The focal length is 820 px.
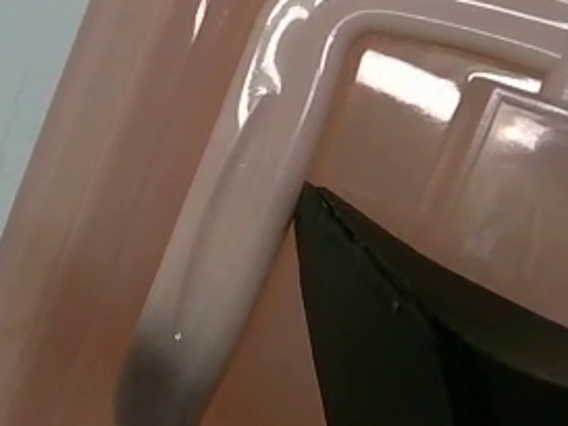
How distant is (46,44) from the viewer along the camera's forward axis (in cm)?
40.8

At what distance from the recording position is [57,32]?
15.97 inches

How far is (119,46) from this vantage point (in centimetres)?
39.4

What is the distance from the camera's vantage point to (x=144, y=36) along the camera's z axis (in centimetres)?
39.0

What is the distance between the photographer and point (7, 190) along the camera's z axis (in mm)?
417

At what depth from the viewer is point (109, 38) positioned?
396mm

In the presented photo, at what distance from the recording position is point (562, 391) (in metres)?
0.066

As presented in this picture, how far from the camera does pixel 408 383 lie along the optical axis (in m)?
0.097

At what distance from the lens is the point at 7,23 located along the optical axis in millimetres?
416
